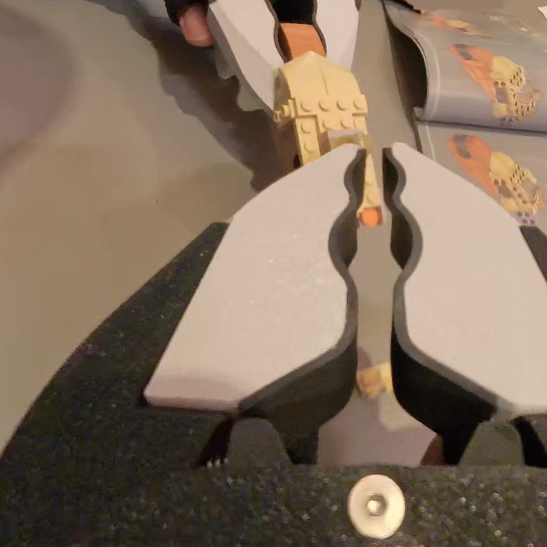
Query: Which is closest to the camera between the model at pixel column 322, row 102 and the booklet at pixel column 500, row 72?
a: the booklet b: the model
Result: b
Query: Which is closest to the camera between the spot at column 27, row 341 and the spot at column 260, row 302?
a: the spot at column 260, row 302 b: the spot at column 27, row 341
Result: a
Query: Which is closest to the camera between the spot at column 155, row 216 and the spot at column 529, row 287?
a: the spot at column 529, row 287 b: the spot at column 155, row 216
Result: a
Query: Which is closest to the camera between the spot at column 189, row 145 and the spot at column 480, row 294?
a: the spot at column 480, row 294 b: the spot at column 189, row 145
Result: a
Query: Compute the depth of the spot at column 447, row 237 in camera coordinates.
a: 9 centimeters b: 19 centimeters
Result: a
